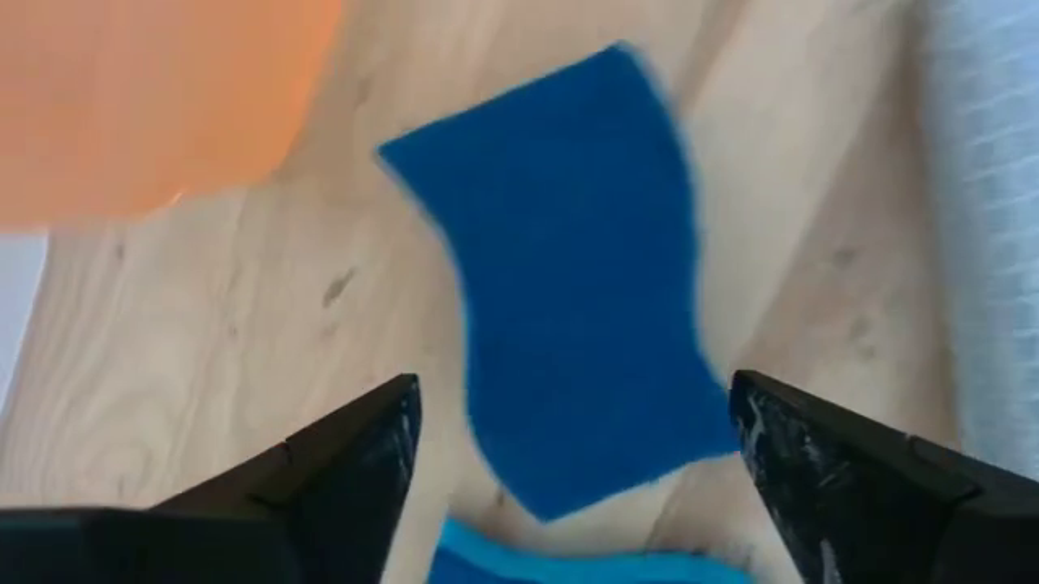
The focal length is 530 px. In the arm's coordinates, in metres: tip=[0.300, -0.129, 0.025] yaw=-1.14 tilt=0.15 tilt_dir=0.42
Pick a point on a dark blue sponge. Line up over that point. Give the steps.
Dark blue sponge: pixel (578, 278)
Spot straight below the gripper: (560, 338)
Error right in the image: about 0.005 m
Error up in the image: about 0.018 m
Image right, in the arm's axes = (cos(yaw), sin(yaw)) = (cos(-1.14), sin(-1.14)) = (0.418, -0.909)
Image up, in the arm's axes = (-sin(yaw), cos(yaw)) = (0.909, 0.418)
Move = error right * image right + error up * image up = 0.005 * (0.418, -0.909) + 0.018 * (0.909, 0.418) = (0.018, 0.003) m
Goal = tip + move = (0.300, -0.129) + (0.018, 0.003) = (0.318, -0.126) m
Length of the move = sqrt(0.018^2 + 0.003^2) = 0.018 m
Already lined up (within 0.02 m)? 0.018 < 0.02, so yes
